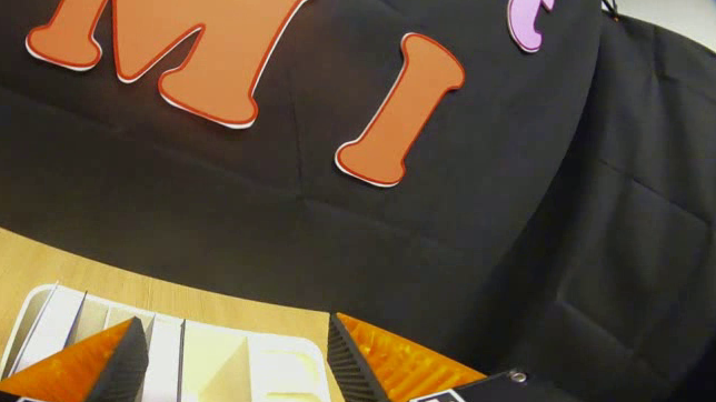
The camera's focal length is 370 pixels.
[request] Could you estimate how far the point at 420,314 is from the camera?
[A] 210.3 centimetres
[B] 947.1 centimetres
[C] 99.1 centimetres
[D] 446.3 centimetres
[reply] C
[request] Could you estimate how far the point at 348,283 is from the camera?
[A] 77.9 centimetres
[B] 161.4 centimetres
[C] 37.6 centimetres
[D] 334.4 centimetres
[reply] A
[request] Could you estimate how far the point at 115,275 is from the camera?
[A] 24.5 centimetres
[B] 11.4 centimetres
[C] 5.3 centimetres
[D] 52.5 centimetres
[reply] D
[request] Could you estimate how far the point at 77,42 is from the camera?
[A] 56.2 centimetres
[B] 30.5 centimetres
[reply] B
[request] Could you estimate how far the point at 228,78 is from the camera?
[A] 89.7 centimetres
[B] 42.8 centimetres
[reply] B
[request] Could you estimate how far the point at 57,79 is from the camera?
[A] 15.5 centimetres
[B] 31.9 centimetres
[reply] B
